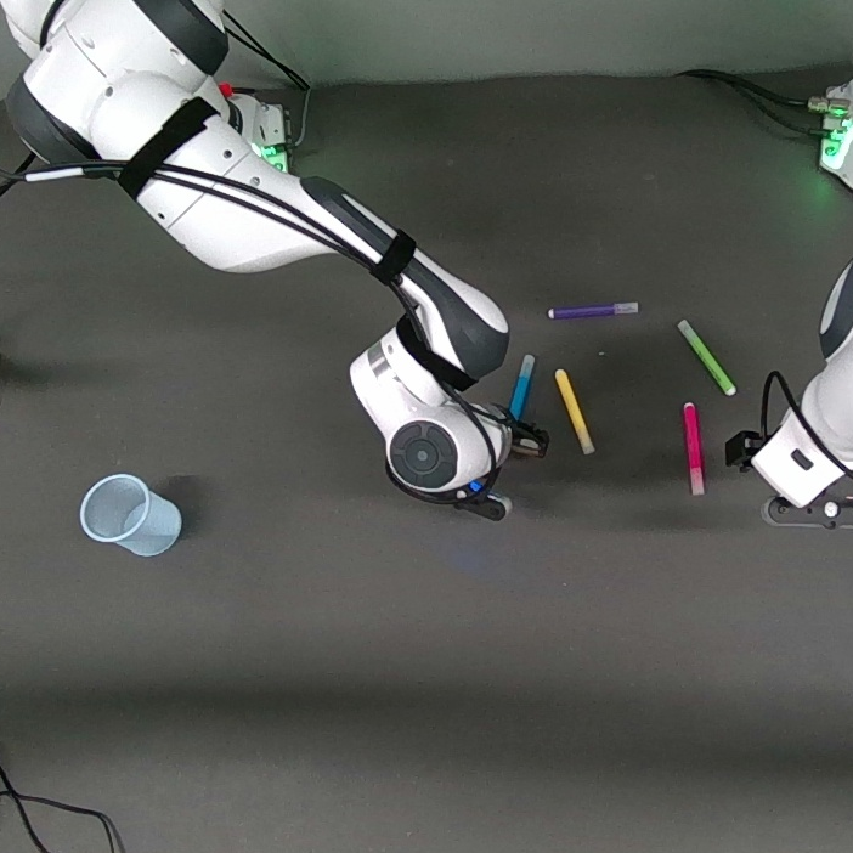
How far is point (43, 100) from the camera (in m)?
0.689
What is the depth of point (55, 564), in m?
1.077
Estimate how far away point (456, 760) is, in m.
0.977
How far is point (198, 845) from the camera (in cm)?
95.1
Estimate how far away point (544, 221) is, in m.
1.228
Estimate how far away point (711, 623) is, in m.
1.016
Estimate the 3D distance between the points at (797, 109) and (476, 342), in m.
0.824
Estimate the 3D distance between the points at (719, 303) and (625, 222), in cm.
19.6
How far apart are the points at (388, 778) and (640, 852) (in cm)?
31.5
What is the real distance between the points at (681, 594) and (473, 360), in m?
0.450
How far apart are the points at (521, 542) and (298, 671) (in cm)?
33.1
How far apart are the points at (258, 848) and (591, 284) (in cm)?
86.9
